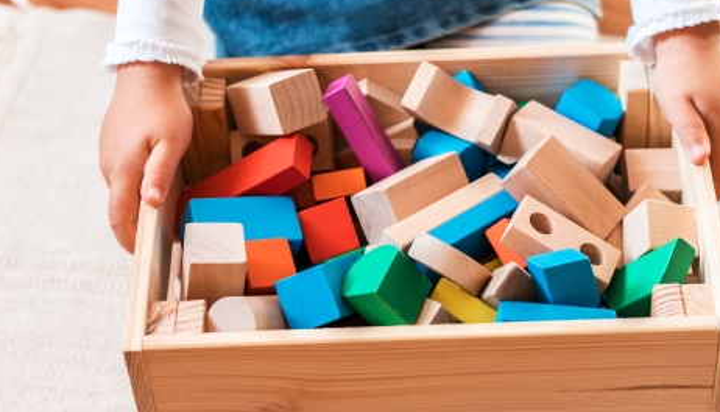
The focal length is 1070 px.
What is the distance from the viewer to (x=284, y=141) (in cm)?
81

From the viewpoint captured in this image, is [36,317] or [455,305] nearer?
[455,305]

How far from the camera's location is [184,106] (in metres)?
0.82

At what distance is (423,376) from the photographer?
0.68 metres

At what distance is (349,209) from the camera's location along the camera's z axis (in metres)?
0.84

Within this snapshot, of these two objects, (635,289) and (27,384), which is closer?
(635,289)

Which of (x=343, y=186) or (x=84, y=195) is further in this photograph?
(x=84, y=195)

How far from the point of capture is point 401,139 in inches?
34.2

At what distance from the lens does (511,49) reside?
0.87 meters

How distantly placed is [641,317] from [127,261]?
56 cm

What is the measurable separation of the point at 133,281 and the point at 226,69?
0.78 ft

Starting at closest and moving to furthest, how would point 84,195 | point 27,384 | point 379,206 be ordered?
1. point 379,206
2. point 27,384
3. point 84,195

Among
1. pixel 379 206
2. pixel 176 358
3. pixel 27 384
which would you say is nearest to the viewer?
pixel 176 358

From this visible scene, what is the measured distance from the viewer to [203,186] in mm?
828

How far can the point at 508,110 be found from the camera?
2.72 feet

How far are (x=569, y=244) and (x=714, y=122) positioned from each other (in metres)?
0.15

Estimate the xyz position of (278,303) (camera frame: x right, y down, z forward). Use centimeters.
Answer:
(-6, 7, 73)

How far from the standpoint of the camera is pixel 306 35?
0.98 metres

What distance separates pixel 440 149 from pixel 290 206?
0.43 ft

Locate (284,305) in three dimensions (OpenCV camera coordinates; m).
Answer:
(-0.05, 0.07, 0.71)

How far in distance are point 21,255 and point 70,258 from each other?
0.17 ft

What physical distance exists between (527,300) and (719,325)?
0.44ft

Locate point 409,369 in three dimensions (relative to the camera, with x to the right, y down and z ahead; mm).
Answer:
(31, 103, 671)
